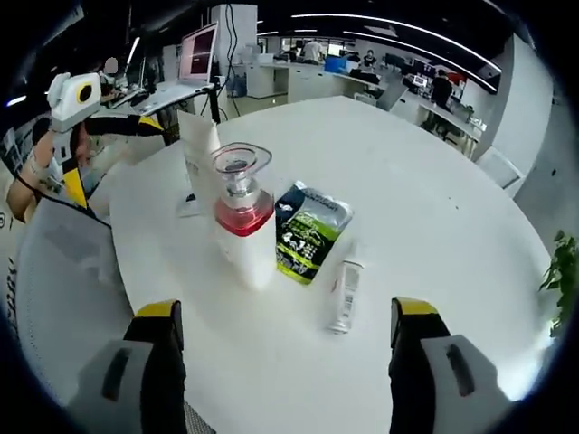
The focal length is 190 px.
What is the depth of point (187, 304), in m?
0.197
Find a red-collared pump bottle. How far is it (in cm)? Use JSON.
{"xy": [244, 205], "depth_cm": 12.3}
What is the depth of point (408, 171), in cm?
41.4
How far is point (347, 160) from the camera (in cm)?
41.7
